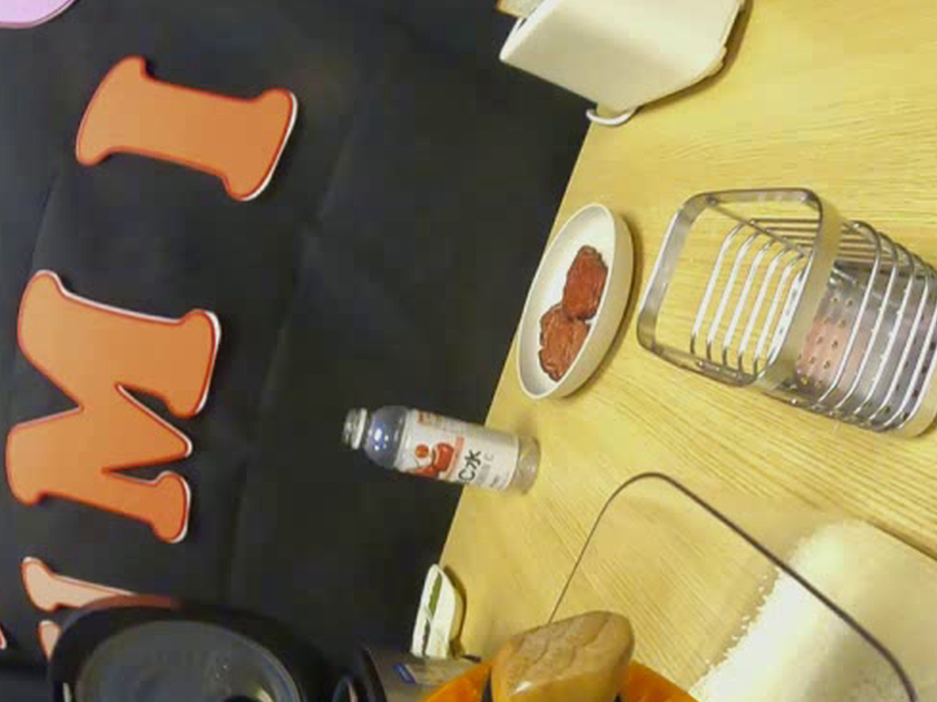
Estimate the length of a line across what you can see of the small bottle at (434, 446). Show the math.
True size ~ 18.0 cm
Edge pixels: (345, 429), (536, 467)
Size in the image = sqrt((536 - 345)**2 + (467 - 429)**2) = 195 px
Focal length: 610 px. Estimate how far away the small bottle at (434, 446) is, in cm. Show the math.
Depth = focal length * true size / size in the image = 610 * 18.0 / 195 = 56.3 cm
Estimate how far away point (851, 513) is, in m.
0.233
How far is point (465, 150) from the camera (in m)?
0.697
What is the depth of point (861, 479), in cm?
23.5
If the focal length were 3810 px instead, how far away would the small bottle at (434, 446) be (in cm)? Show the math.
Depth = focal length * true size / size in the image = 3810 * 18.0 / 195 = 351.7 cm
